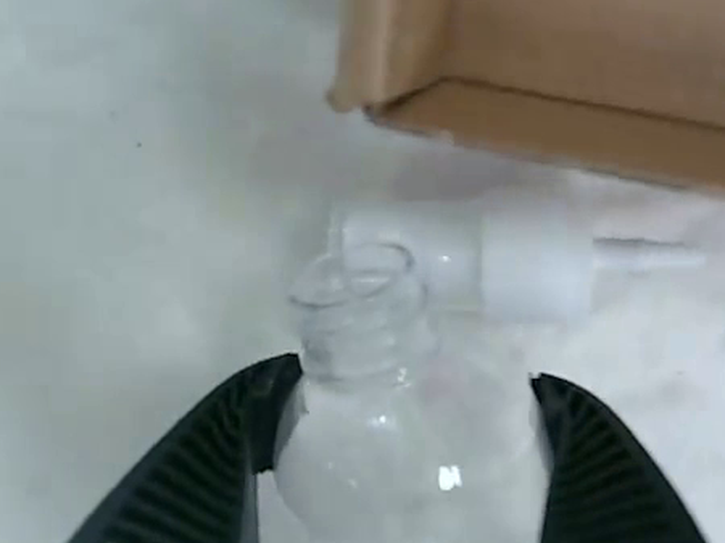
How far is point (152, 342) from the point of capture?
154 mm

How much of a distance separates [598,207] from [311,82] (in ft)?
0.193

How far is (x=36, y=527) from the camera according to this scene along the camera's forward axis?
172 millimetres

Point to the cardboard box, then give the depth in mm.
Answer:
(643,36), 125 mm

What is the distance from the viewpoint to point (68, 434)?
0.163 metres

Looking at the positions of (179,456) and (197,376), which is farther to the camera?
(197,376)

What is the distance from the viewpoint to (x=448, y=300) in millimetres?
143

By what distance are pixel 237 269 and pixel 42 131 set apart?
0.148 feet

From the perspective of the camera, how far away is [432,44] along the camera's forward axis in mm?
126

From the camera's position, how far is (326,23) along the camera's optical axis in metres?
0.135

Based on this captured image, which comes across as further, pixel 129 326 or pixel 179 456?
pixel 129 326

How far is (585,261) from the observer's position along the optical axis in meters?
0.138

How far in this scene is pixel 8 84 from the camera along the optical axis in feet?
0.471

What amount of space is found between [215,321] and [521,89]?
0.076 metres

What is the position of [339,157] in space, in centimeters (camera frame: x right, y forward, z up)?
(-0.4, 14.0, 2.2)

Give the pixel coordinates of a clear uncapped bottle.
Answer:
[397,453]

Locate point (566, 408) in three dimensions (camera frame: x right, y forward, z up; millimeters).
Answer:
(35, 121, -23)
